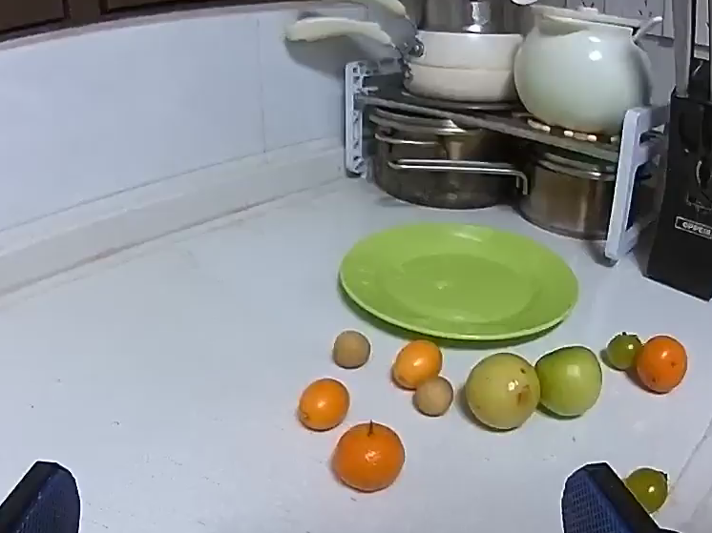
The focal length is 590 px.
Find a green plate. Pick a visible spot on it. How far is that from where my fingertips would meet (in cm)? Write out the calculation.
Where the fingertips would meet: pixel (319, 451), depth: about 13.1 cm
Green plate: pixel (457, 283), depth: about 54.6 cm
Ahead = object depth - fingertip depth = 54.6 - 13.1 = 41.5 cm
Right of the fingertips: about 13.0 cm
Down from the fingertips: about -4.9 cm
Straight-line distance = sqrt(ahead^2 + right^2 + down^2) = sqrt(41.5^2 + 13.0^2 + (-4.9)^2) = 43.8 cm
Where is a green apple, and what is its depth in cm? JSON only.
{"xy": [568, 374], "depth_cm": 36.0}
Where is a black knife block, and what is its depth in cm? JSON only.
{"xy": [706, 193], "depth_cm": 48.0}
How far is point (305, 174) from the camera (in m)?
0.79
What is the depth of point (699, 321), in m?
0.48
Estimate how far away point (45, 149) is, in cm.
55.7
